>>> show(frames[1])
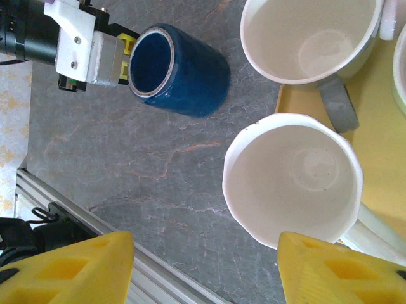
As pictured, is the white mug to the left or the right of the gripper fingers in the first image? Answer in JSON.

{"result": "right"}

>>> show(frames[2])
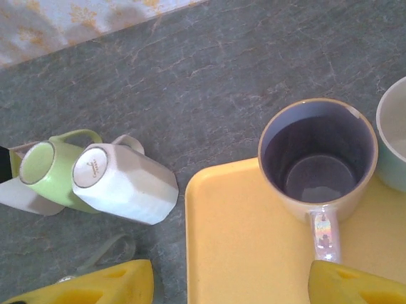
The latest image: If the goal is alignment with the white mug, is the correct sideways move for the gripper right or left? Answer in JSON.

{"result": "left"}

